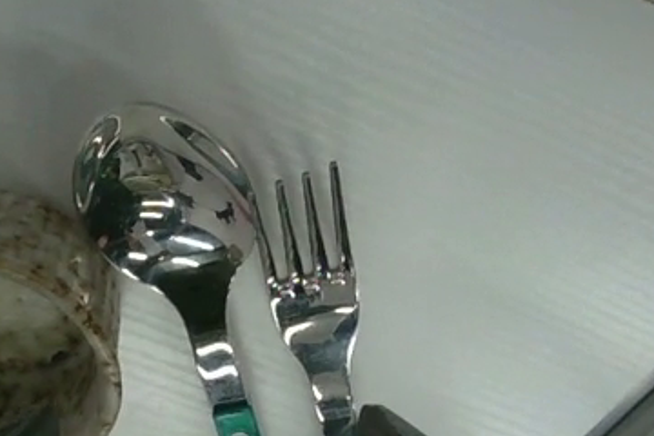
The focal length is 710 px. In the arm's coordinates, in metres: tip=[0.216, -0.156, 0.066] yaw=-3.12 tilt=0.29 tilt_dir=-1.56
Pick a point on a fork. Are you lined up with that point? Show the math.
Fork: pixel (315, 302)
Where the gripper would land: (207, 310)
Offset right in the image ≈ 0.029 m
Offset up in the image ≈ -0.003 m
Image right, in the arm's axes = (cos(yaw), sin(yaw)) = (cos(-3.12), sin(-3.12)) = (-1.000, -0.022)
Image up, in the arm's axes = (-sin(yaw), cos(yaw)) = (0.022, -1.000)
Move = offset right × image right + offset up × image up = 0.029 × (-1.000, -0.022) + (-0.003) × (0.022, -1.000) = (-0.029, 0.002) m
New position = tip + move = (0.216, -0.156) + (-0.029, 0.002) = (0.187, -0.154) m
Length of the move = √((-0.029)² + 0.002²) = 0.029 m
Lined up (within 0.02 m)? 0.029 ≥ 0.02, so no
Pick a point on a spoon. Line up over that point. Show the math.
Spoon: pixel (164, 208)
Where the gripper would land: (207, 310)
Offset right in the image ≈ -0.009 m
Offset up in the image ≈ 0.030 m
Image right, in the arm's axes = (cos(yaw), sin(yaw)) = (cos(-3.12), sin(-3.12)) = (-1.000, -0.022)
Image up, in the arm's axes = (-sin(yaw), cos(yaw)) = (0.022, -1.000)
Move = offset right × image right + offset up × image up = -0.009 × (-1.000, -0.022) + 0.030 × (0.022, -1.000) = (0.010, -0.030) m
New position = tip + move = (0.216, -0.156) + (0.010, -0.030) = (0.226, -0.186) m
Length of the move = √(0.010² + (-0.030)²) = 0.032 m
Lined up to begin with (within 0.02 m)? 0.032 ≥ 0.02, so no
